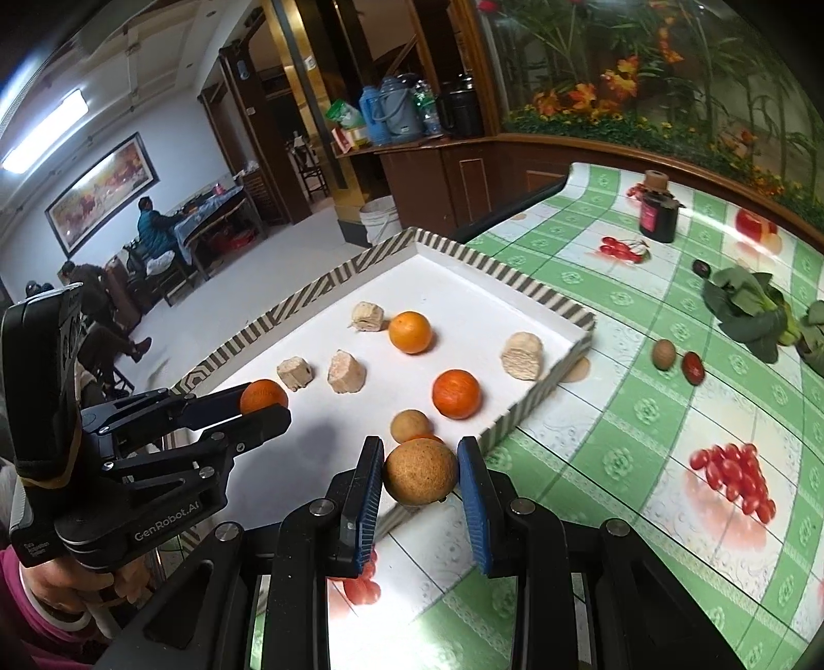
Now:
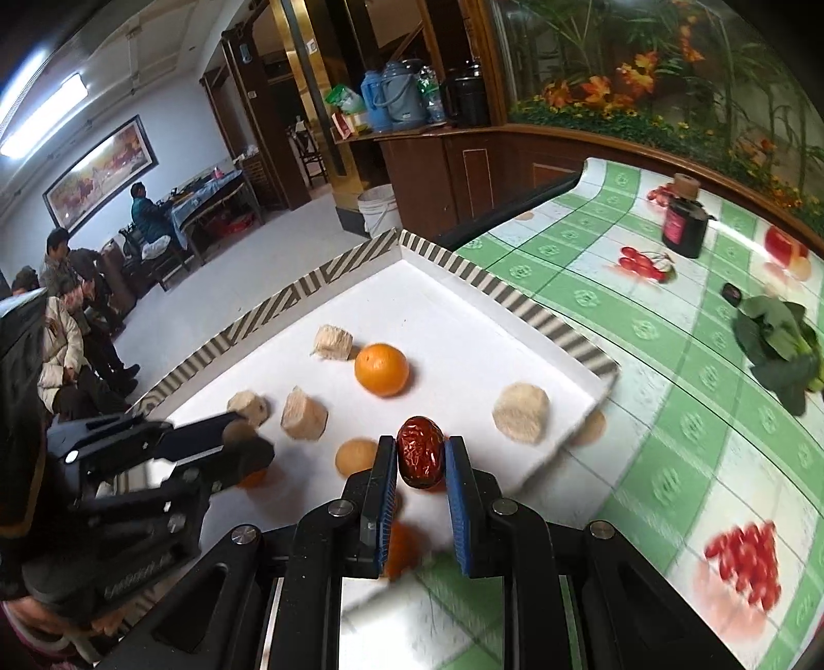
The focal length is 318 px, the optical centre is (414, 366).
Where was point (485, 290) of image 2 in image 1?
[488, 271]
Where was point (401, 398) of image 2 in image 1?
[426, 354]
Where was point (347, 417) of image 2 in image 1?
[382, 373]
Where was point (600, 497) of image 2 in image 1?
[592, 418]
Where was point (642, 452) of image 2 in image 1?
[623, 385]
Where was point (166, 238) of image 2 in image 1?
[170, 254]
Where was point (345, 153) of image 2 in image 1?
[345, 166]
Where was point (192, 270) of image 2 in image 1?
[196, 285]
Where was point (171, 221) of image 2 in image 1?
[175, 236]
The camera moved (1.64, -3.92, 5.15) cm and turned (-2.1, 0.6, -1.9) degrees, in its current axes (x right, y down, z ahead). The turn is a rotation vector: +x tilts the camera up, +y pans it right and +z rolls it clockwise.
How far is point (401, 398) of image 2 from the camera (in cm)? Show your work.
Same point in image 1: (426, 354)
Lens distortion: small
Without the rotation = (426, 354) rotated by (2.1, -0.6, 1.9) degrees = (423, 343)
Shift in y = 343 - 398 = -55 px
Pixels from centre = 343 - 366 = -23 px
Depth = (focal length * move down - pixels from centre * move ahead) / shift = (318 * (-3.92) - (-23) * 5.15) / (-55) = (-1246.56 - (-118.45)) / (-55) = -1128.11 / (-55) = 20.5 cm
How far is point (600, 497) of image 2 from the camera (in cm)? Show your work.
Same point in image 1: (592, 418)
Lens distortion: too large to triangulate
Estimated depth: about 14.2 cm
